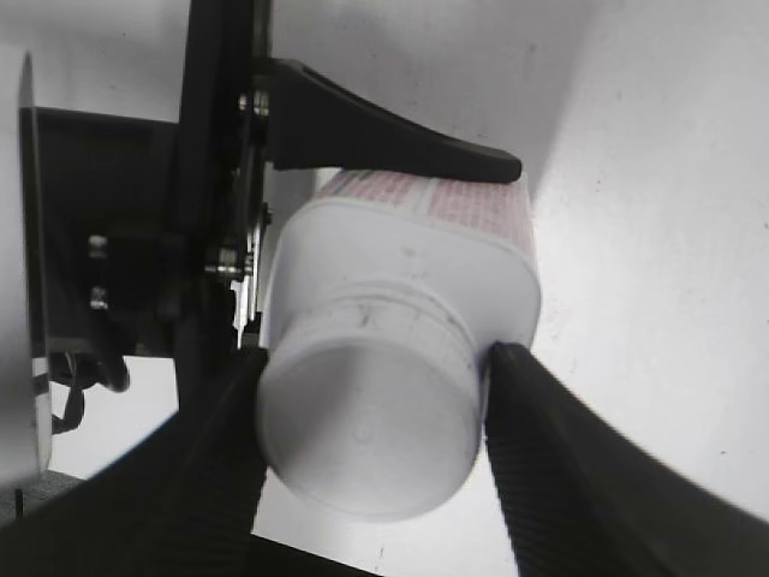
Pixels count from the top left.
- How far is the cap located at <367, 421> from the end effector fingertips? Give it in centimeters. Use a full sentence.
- The distance from the fingertips to the cap located at <367, 421> is 2.6 cm.
